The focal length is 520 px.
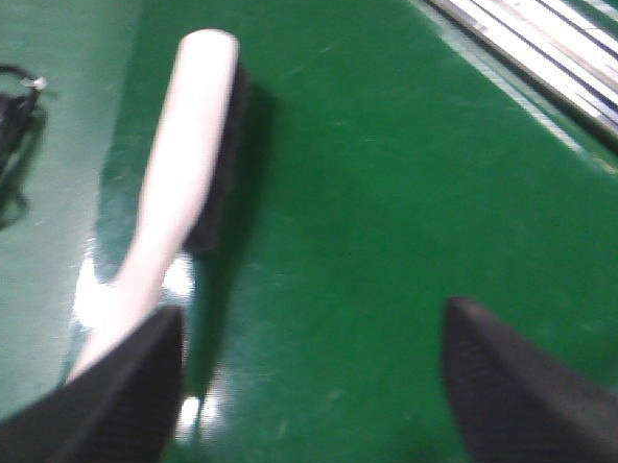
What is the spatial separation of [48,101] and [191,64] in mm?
139

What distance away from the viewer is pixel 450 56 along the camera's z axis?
15.53 inches

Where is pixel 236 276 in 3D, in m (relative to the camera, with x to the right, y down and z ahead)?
(-0.047, 0.030, 0.337)

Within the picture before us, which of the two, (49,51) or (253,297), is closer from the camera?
(253,297)

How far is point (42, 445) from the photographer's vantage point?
0.223 ft

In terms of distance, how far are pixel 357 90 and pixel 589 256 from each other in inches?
7.69

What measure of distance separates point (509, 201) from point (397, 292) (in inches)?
3.93

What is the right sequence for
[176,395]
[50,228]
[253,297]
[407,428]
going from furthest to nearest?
[50,228] → [253,297] → [407,428] → [176,395]

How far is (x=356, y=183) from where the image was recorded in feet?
1.174

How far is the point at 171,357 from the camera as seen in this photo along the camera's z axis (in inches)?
4.80

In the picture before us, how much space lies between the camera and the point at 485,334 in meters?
0.102

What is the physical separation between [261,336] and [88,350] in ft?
0.349

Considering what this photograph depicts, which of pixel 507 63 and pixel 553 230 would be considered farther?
pixel 507 63

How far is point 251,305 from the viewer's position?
0.330 m

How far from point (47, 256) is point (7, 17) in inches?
8.90

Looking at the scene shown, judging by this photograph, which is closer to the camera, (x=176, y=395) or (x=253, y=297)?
(x=176, y=395)

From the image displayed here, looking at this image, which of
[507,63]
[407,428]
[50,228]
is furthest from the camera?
[507,63]

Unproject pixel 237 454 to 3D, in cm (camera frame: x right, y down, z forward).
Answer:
(-4.0, 12.6, 29.9)

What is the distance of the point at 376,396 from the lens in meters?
0.307

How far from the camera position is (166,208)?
0.956ft

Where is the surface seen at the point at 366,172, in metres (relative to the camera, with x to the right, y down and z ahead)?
(0.041, -0.042, 0.360)

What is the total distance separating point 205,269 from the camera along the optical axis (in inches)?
13.37

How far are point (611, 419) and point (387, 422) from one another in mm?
246
